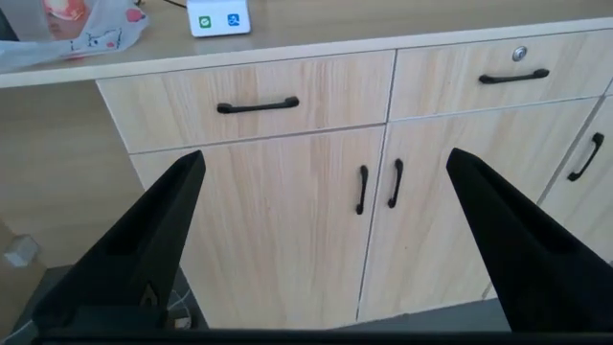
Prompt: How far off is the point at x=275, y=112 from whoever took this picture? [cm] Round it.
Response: About 54 cm from the camera.

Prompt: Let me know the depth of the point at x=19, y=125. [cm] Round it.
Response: 93 cm or so.

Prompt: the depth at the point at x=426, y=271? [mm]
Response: Close to 1026 mm.

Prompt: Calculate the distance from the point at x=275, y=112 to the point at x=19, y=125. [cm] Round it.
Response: That's roughly 89 cm.

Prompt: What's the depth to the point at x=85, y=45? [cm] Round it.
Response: Somewhere near 46 cm.

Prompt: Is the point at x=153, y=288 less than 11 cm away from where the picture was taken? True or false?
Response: True

